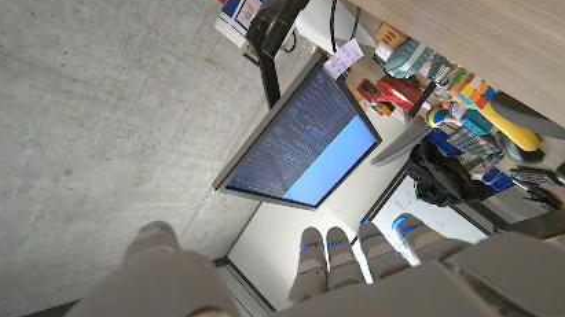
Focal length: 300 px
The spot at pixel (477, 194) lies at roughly 1361 mm from the camera.
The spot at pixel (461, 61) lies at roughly 471 mm from the camera.
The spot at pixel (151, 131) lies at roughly 1314 mm from the camera.
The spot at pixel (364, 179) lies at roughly 2221 mm from the camera.
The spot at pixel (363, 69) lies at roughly 1246 mm from the camera.
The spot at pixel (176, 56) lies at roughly 1228 mm from the camera.
